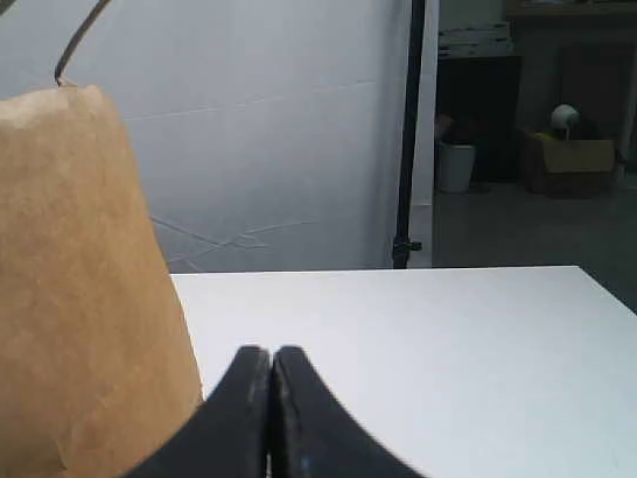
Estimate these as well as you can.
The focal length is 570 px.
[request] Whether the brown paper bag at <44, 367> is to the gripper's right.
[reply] No.
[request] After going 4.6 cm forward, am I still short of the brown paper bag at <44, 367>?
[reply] Yes.
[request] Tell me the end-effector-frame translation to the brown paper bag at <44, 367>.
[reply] Left by 9.1 cm, then down by 5.4 cm, then forward by 10.9 cm.
